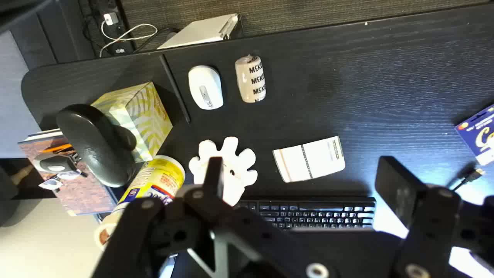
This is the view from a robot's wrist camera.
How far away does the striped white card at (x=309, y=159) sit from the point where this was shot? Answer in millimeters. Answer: 654 mm
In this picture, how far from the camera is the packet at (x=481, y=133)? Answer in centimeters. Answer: 59.1 cm
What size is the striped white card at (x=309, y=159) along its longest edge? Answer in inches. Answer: 6.0 in
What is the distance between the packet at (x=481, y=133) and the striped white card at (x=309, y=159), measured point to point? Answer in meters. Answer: 0.355 m
